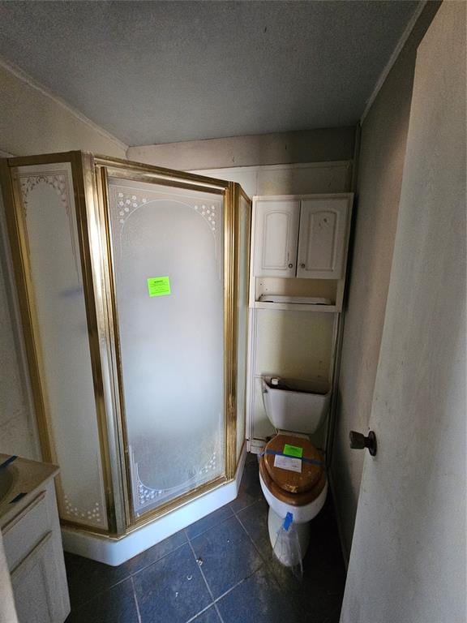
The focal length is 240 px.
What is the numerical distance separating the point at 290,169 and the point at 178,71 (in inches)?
33.3

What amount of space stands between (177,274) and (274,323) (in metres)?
0.87

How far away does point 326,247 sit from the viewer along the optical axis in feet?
4.99

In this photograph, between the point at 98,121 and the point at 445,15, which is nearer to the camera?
the point at 445,15

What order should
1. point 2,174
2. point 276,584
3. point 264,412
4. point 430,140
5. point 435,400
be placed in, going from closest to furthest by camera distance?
point 435,400 → point 430,140 → point 2,174 → point 276,584 → point 264,412

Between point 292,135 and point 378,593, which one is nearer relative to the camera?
point 378,593

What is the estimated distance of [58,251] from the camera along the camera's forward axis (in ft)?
3.35

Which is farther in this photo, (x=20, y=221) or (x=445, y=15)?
(x=20, y=221)

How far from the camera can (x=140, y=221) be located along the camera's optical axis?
110 cm

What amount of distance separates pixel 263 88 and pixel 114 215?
955 millimetres

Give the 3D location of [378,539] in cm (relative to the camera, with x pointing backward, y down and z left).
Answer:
(-62, 58, -37)

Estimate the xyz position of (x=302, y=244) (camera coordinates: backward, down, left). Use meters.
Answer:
(-1.55, -0.43, -0.44)

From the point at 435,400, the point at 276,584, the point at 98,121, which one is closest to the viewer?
the point at 435,400

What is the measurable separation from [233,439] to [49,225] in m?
1.53

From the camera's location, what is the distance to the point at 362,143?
1435 mm

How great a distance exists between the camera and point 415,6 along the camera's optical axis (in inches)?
31.2

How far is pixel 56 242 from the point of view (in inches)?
39.9

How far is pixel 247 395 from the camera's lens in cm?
193

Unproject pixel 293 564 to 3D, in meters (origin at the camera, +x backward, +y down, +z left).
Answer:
(-1.25, 1.30, -0.31)

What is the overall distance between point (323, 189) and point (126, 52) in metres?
1.25

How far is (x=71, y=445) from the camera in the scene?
1210 millimetres

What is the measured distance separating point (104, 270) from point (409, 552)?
124 centimetres

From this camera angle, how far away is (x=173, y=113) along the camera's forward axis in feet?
4.66
